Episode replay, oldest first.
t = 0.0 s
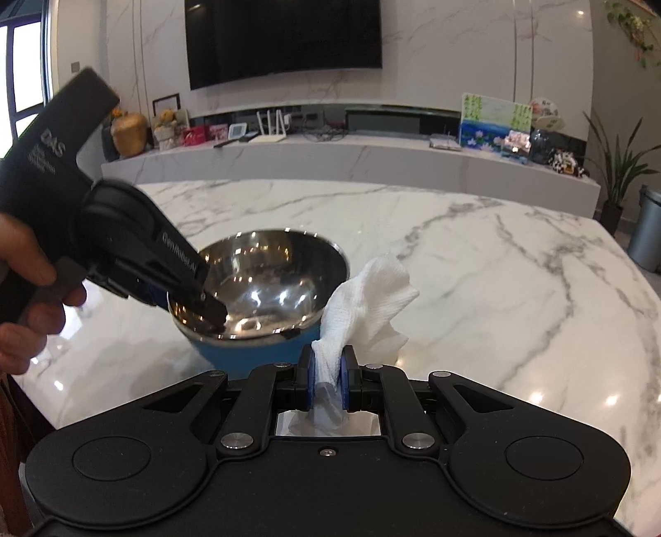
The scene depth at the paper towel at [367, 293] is 15.0 centimetres.
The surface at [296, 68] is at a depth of 138.6 centimetres.
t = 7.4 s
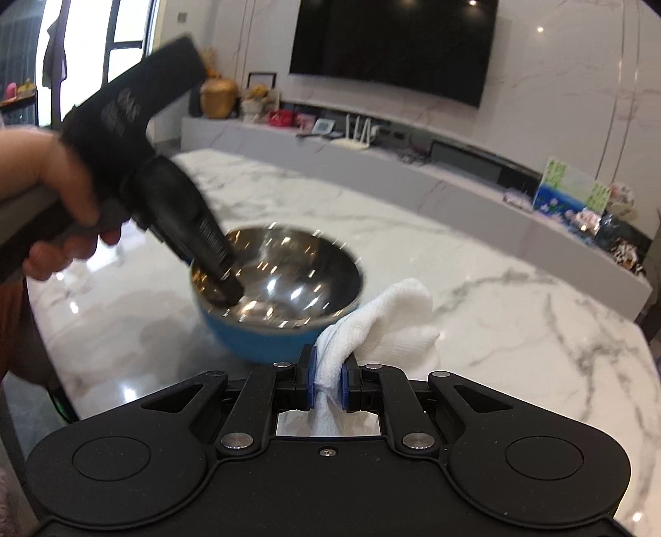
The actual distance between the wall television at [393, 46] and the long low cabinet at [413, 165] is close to 70.0 centimetres.
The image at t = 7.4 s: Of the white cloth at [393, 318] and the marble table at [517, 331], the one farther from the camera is the marble table.
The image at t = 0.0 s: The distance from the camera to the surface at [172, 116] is 180.4 centimetres.
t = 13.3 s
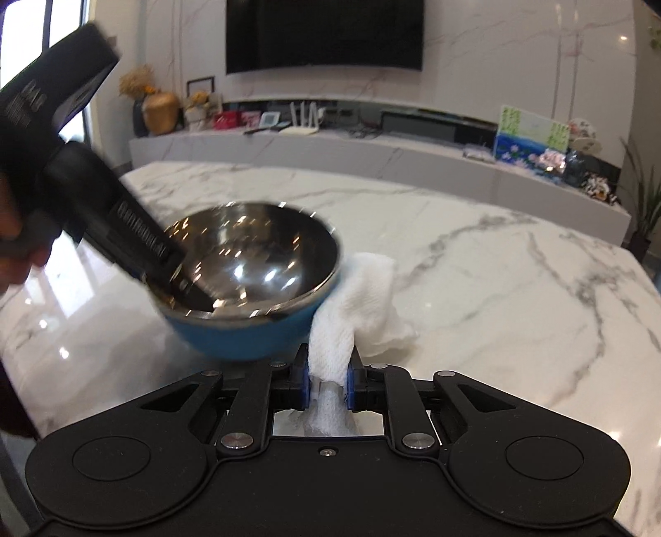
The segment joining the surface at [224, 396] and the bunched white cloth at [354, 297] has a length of 8.5 centimetres.
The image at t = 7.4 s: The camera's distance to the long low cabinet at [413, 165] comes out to 145.3 centimetres.
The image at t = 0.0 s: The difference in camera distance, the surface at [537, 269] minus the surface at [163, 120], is -147.2 centimetres.
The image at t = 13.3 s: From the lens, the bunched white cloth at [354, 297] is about 15.0 centimetres away.
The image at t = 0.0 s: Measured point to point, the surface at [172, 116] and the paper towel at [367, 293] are 232.2 centimetres apart.
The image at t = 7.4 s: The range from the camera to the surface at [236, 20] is 179.5 centimetres.
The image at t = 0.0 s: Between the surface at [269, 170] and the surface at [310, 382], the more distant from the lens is the surface at [269, 170].
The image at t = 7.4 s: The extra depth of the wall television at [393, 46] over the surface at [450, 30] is 20.5 centimetres.
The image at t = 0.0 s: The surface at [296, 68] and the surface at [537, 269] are 160.3 centimetres apart.
